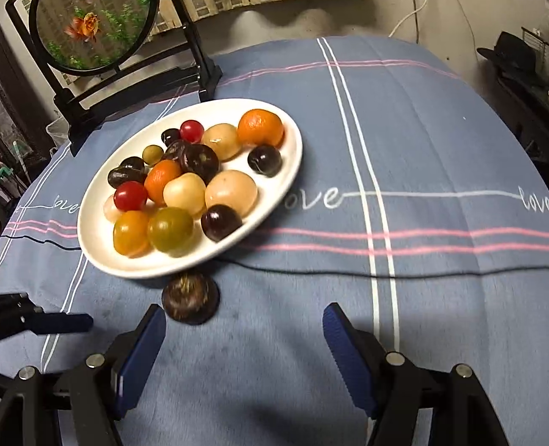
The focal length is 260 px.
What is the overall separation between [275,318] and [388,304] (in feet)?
0.250

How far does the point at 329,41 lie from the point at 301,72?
17.3cm

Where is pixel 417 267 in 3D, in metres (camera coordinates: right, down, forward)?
(0.101, 0.029, 0.161)

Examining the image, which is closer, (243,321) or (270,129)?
(243,321)

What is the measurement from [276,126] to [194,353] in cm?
21.1

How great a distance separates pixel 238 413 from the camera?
0.128 m

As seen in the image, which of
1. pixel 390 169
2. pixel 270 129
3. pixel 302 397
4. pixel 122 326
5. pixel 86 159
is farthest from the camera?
pixel 86 159

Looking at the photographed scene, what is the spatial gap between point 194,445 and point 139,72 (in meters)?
1.362

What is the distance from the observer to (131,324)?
0.607ft

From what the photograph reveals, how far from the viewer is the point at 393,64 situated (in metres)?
0.339

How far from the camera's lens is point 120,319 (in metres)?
0.190

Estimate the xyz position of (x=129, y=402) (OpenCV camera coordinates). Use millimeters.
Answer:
(-45, 57, 58)

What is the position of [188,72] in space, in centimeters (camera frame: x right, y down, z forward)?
(-15.4, -28.8, 41.3)

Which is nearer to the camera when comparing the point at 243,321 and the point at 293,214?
the point at 243,321

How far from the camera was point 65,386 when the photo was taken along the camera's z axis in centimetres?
5.1

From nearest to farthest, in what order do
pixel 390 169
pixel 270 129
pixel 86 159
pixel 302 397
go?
pixel 302 397 < pixel 390 169 < pixel 270 129 < pixel 86 159

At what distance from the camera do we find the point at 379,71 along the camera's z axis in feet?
1.077

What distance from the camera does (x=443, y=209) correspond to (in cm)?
18.0

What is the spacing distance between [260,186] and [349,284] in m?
0.120

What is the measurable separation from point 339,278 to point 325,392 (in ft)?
0.251

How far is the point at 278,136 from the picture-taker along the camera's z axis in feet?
0.809

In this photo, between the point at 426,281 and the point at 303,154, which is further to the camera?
the point at 303,154

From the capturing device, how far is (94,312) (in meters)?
0.197
